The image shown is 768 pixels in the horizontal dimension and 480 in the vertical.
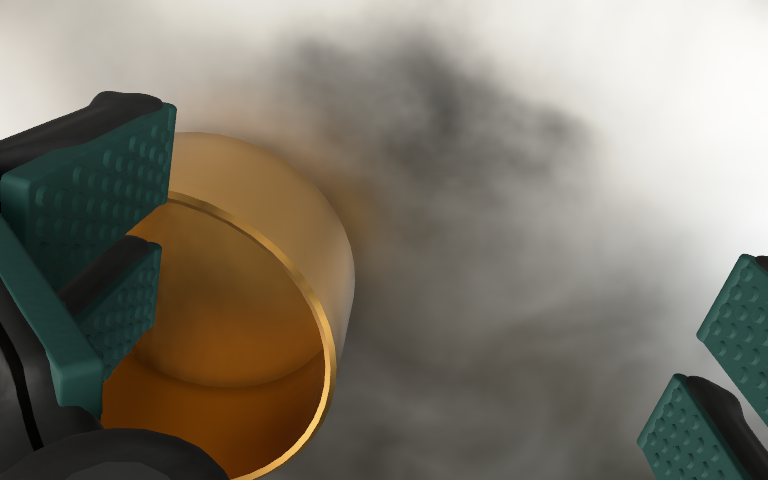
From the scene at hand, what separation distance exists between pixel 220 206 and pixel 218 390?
10.4cm

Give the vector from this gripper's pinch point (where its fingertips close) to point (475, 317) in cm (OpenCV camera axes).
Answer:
(2.2, 1.7, 8.6)

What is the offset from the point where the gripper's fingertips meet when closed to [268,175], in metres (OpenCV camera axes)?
(-0.043, -0.029, 0.050)

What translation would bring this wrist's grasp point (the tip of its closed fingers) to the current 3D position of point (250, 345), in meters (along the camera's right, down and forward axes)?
(-0.058, 0.028, 0.093)

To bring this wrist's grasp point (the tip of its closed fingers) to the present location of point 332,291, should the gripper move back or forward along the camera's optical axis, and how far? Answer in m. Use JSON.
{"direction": "forward", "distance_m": 0.043}

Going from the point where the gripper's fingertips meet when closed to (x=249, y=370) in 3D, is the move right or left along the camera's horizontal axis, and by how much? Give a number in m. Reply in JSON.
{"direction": "left", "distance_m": 0.059}

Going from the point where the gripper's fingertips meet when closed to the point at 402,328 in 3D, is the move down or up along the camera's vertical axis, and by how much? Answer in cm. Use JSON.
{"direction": "down", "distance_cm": 2.1}

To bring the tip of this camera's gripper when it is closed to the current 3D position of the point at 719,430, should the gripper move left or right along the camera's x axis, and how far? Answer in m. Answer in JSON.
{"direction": "right", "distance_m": 0.055}

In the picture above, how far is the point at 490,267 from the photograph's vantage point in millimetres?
206

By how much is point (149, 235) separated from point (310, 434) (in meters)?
0.087

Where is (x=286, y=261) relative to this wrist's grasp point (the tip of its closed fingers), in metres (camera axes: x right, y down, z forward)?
(-0.034, -0.005, 0.024)

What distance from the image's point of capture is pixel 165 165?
4.61 inches

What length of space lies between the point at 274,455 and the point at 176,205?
0.085 m

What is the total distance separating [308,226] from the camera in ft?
0.572

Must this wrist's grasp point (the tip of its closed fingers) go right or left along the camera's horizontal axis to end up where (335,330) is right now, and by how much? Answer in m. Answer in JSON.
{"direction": "left", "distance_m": 0.023}

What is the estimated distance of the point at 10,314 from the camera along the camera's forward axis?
0.171 ft

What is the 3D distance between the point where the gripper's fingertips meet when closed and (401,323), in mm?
91

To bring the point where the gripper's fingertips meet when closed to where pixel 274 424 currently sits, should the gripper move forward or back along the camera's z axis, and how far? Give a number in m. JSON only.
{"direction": "forward", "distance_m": 0.072}

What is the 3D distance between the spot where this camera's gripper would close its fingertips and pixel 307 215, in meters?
0.062

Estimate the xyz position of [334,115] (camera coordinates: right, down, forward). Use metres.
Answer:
(-0.015, -0.038, 0.188)
